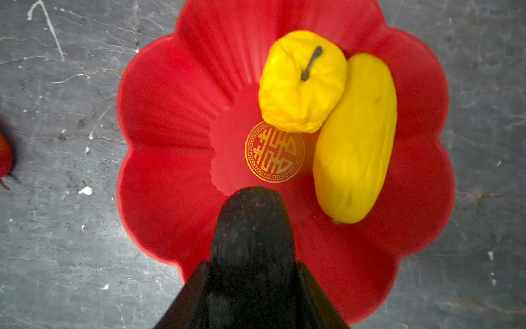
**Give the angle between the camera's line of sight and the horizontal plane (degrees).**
87°

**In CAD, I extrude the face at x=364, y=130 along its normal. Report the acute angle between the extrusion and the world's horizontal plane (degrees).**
87°

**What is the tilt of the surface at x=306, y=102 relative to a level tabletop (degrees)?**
11°

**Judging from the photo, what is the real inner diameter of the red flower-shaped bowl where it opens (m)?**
0.23 m

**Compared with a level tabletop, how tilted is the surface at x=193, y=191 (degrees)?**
34°

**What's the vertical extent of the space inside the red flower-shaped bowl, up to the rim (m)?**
0.05 m

